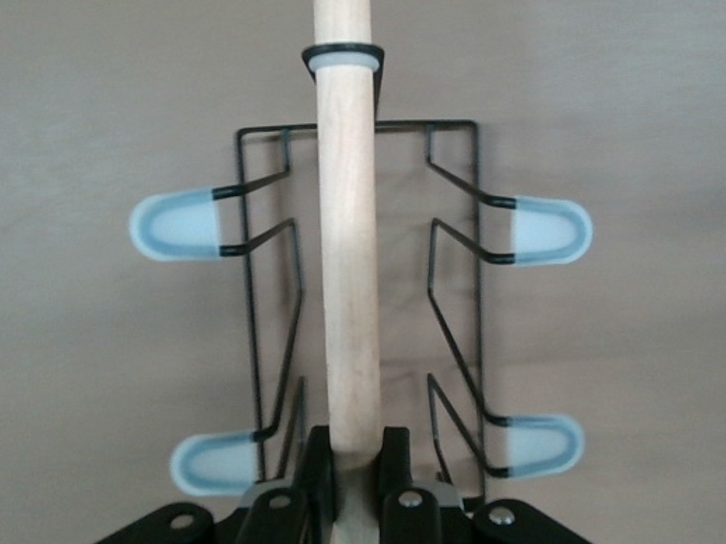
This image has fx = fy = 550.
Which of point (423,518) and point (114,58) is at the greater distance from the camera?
point (114,58)
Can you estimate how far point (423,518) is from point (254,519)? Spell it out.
thirty-five millimetres
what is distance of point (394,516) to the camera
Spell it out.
one hundred thirteen millimetres
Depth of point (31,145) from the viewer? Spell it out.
three hundred thirty millimetres
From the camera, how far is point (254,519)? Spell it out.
one hundred fourteen millimetres
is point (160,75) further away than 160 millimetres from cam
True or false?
true
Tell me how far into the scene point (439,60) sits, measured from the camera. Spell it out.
two hundred ninety-three millimetres
